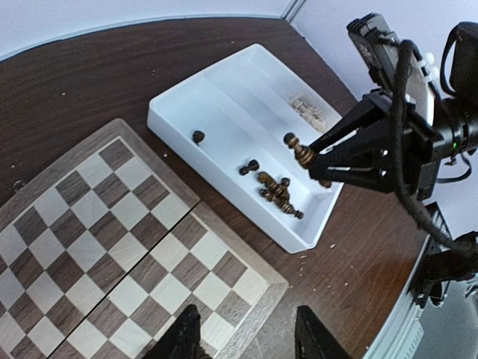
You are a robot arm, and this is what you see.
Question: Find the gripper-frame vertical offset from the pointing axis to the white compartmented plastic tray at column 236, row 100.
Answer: 0.053 m up.

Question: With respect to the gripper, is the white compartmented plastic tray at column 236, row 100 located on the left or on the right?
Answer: Left.

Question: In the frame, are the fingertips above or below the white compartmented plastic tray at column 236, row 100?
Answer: Below.

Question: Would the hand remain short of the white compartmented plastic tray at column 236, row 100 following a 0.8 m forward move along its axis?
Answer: No.

